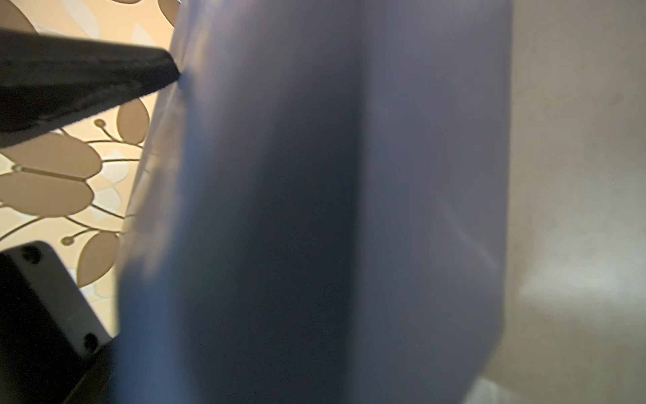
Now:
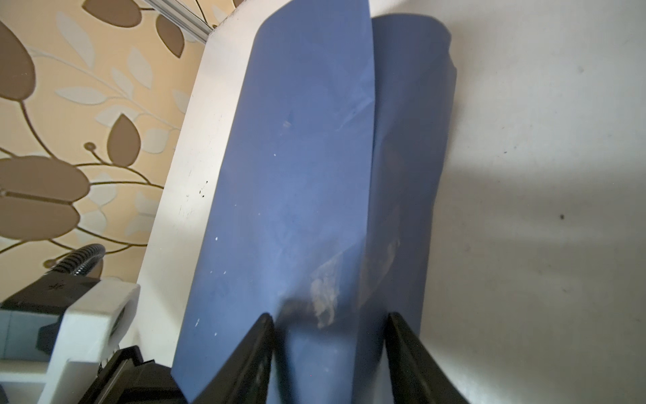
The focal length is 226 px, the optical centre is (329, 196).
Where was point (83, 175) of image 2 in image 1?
[95, 152]
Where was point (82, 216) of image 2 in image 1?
[96, 194]
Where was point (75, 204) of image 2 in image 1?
[88, 181]
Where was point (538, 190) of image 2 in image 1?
out of view
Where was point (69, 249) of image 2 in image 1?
[85, 227]
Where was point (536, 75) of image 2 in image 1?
out of view
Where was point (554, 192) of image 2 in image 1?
out of view
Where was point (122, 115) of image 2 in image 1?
hidden
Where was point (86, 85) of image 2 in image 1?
hidden
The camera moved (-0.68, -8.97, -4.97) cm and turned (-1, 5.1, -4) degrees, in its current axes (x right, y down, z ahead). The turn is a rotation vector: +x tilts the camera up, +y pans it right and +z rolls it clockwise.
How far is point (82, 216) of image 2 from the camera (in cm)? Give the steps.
Match in image 1: (96, 194)
Lens distortion: small
With the camera's turn undone = (96, 194) rotated by (1, -5.1, 4) degrees = (51, 171)
Shift in y = 171 - 216 = -45 px
Pixels from centre = 171 - 196 = -25 px
Depth = (focal length * move down - pixels from centre * move ahead) / shift = (226 * (-8.97) - (-25) * (-4.97)) / (-45) = (-2027.22 - 124.25) / (-45) = -2151.47 / (-45) = 47.8 cm
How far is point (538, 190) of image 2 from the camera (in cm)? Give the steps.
Match in image 1: out of view, so can't triangulate
Depth ≈ 10.8 cm
